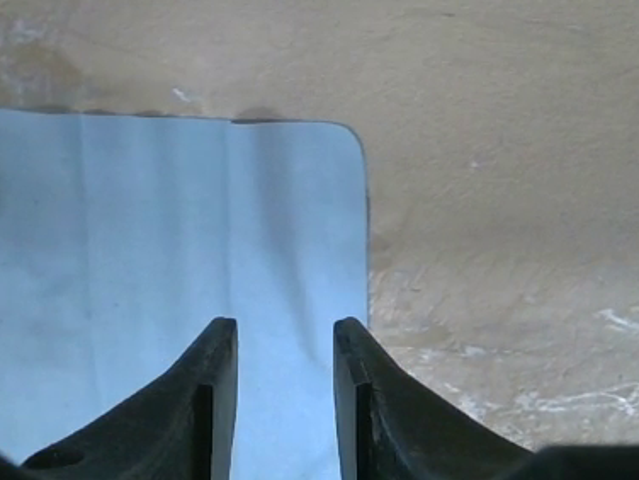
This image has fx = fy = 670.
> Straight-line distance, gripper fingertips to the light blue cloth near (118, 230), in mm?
79 millimeters
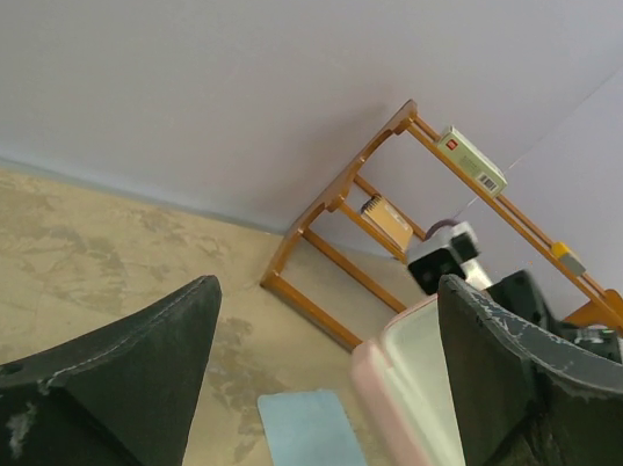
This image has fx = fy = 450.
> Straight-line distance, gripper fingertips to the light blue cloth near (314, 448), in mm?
434 millimeters
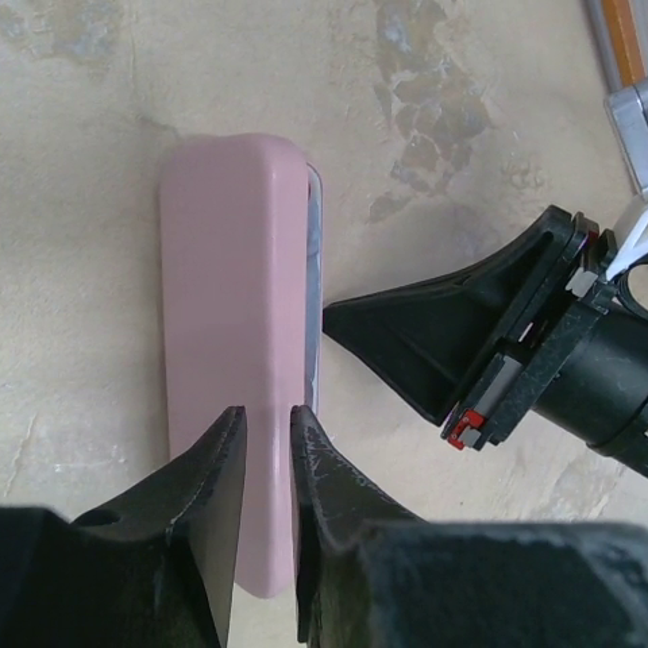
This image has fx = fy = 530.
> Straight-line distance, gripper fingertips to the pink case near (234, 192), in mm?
70 millimeters
